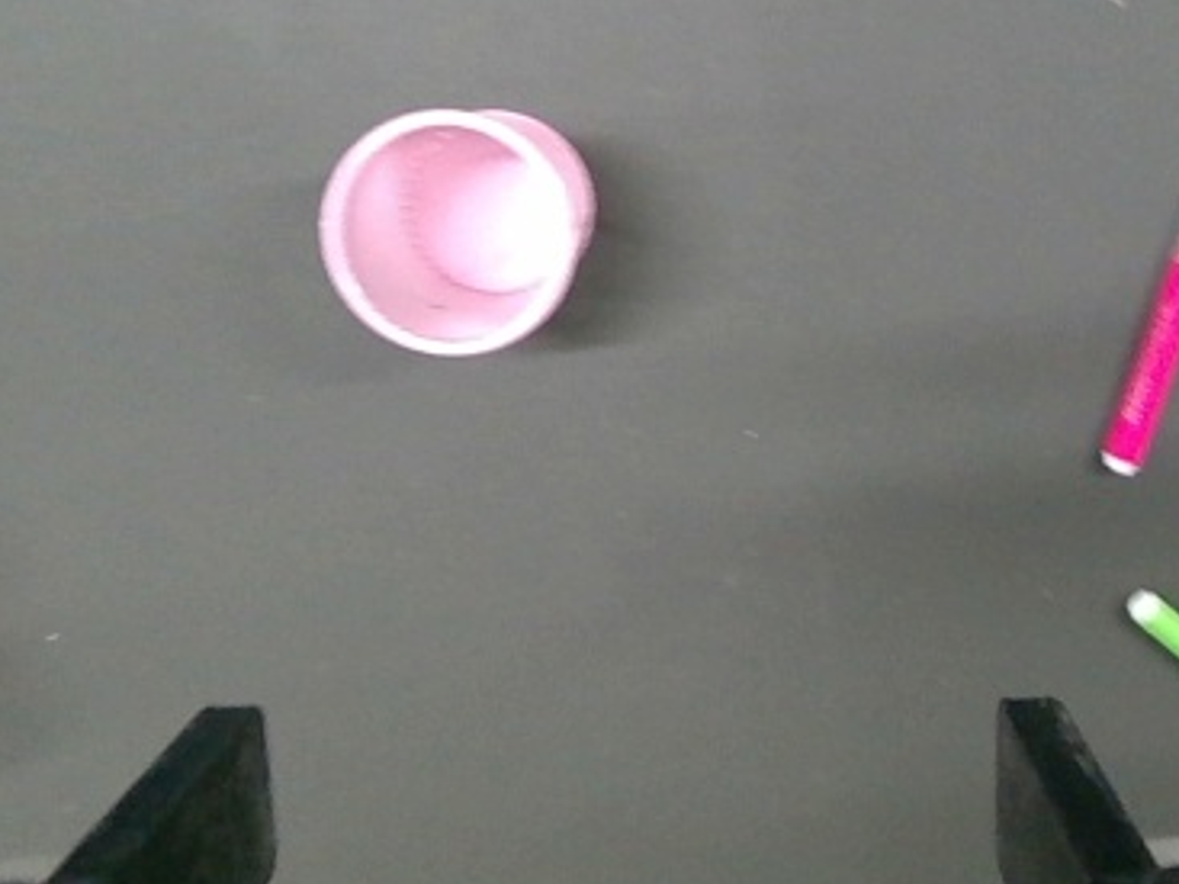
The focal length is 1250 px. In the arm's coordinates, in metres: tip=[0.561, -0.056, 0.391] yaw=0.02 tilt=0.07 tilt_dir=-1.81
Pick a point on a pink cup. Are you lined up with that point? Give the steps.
Pink cup: pixel (457, 233)
Where the gripper would land: (710, 311)
Error right in the picture ≈ -0.109 m
Error up in the picture ≈ 0.038 m
Picture right, in the arm's axes = (cos(yaw), sin(yaw)) = (cos(0.02), sin(0.02)) = (1.000, 0.020)
Picture up, in the arm's axes = (-sin(yaw), cos(yaw)) = (-0.020, 1.000)
Move = error right × picture right + error up × picture up = -0.109 × (1.000, 0.020) + 0.038 × (-0.020, 1.000) = (-0.110, 0.036) m
Goal = tip + move = (0.561, -0.056) + (-0.110, 0.036) = (0.451, -0.020) m
Length of the move = √((-0.110)² + 0.036²) = 0.116 m
Lined up (within 0.02 m)? 0.116 ≥ 0.02, so no
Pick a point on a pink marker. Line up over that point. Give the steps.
Pink marker: pixel (1164, 335)
Where the gripper would land: (710, 311)
Error right in the picture ≈ 0.202 m
Error up in the picture ≈ -0.015 m
Picture right, in the arm's axes = (cos(yaw), sin(yaw)) = (cos(0.02), sin(0.02)) = (1.000, 0.020)
Picture up, in the arm's axes = (-sin(yaw), cos(yaw)) = (-0.020, 1.000)
Move = error right × picture right + error up × picture up = 0.202 × (1.000, 0.020) + (-0.015) × (-0.020, 1.000) = (0.202, -0.011) m
Goal = tip + move = (0.561, -0.056) + (0.202, -0.011) = (0.763, -0.067) m
Length of the move = √(0.202² + (-0.011)²) = 0.202 m
Lined up before moving (within 0.02 m)? 0.202 ≥ 0.02, so no
